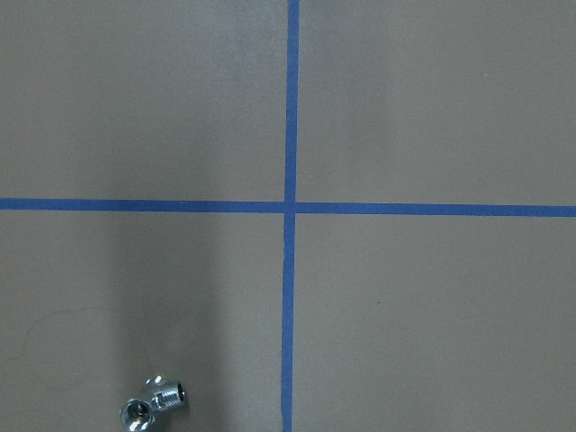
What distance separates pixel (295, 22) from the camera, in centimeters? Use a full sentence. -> The estimated depth of pixel (295, 22) from the camera is 37 centimetres.
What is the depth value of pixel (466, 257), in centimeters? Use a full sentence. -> Looking through the camera, pixel (466, 257) is about 38 centimetres away.
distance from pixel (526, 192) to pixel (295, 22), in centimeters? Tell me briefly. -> Straight-line distance, pixel (526, 192) to pixel (295, 22): 26 centimetres.
